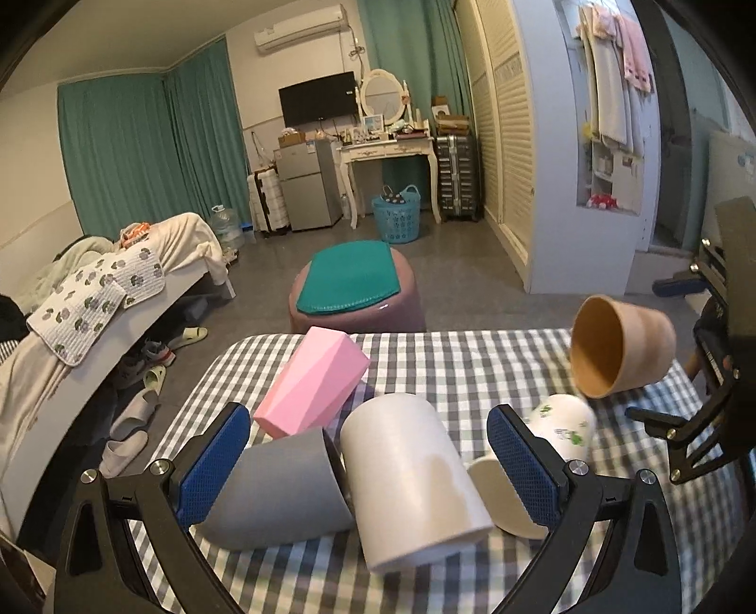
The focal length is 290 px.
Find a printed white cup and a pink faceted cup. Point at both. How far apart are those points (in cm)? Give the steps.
Printed white cup: at (562, 425), depth: about 13.8 cm
Pink faceted cup: at (313, 380), depth: about 21.8 cm
Difference in the image plane: about 15.8 cm
Depth difference = 21.8 - 13.8 = 8.0 cm
Total distance = sqrt(difference in the image plane^2 + depth difference^2) = sqrt(15.8^2 + 8.0^2) = 17.7 cm
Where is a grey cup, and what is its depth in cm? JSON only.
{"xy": [279, 491], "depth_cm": 13.2}
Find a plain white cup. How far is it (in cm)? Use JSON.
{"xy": [411, 477], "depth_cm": 12.8}
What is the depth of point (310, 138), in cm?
222.8
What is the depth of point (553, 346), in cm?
26.3
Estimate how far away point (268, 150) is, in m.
2.466
